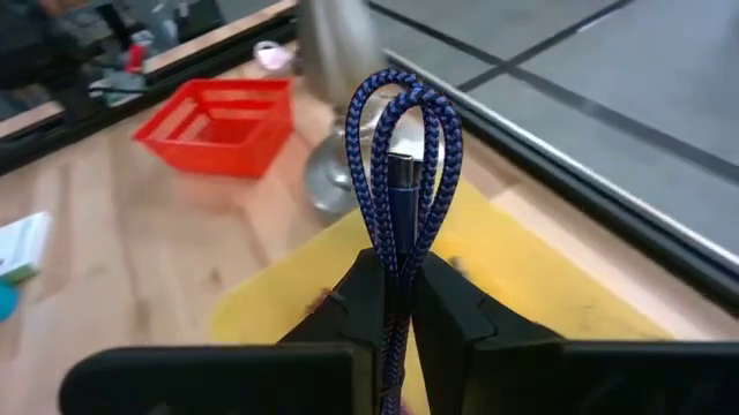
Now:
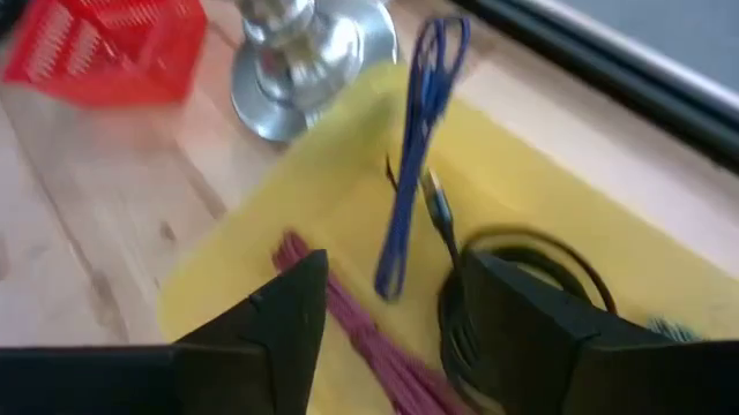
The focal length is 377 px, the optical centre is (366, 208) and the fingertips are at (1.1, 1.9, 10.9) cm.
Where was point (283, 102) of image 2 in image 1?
[345, 187]
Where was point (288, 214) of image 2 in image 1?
[323, 274]
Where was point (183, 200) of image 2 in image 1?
[237, 252]
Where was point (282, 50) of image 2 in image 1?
[355, 149]
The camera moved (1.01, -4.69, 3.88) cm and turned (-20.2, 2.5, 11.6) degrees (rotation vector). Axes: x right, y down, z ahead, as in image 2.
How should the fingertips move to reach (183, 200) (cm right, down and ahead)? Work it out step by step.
Match in image 1: (237, 252)
Lens distortion: small
With the camera's turn undone = (237, 252) rotated by (20.2, -2.5, -11.6) degrees = (215, 146)
Parallax in y = 146 - 200 = -54 px
Pixels from centre = 146 - 208 = -62 px
Depth = (focal length · move down - pixels from centre · move ahead) / parallax = (377 · (-4.69) - (-62) · 3.88) / (-54) = (-1768.13 - (-240.56)) / (-54) = -1527.57 / (-54) = 28.3 cm
Right of the camera ≈ -13.9 cm
Down from the camera ≈ -0.7 cm
From the fingertips = (right, down, depth) - fingertips = (-13.9, -0.7, 28.3) - (1.1, 1.9, 10.9) = (-15.0, -2.6, 17.4) cm
Would closing now pinch that exact spot? no
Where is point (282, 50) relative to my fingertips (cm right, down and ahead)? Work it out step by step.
Match in image 1: (355, 149)
Lens distortion: small
With the camera's turn undone = (355, 149) rotated by (20.2, -2.5, -11.6) degrees = (308, 5)
Parallax in y = 5 - 50 = -45 px
Pixels from centre = 5 - 208 = -203 px
Depth = (focal length · move down - pixels from centre · move ahead) / parallax = (377 · (-4.69) - (-203) · 3.88) / (-45) = (-1768.13 - (-787.64)) / (-45) = -980.49 / (-45) = 21.8 cm
Right of the camera = (x - centre x) · depth / focal length = (282 - 366) · 21.8 / 377 = -4.9 cm
Down from the camera = (y - centre y) · depth / focal length = (50 - 208) · 21.8 / 377 = -9.1 cm
From the fingertips = (right, down, depth) - fingertips = (-4.9, -9.1, 21.8) - (1.1, 1.9, 10.9) = (-6.0, -11.0, 10.9) cm
Would closing now pinch that exact spot? no
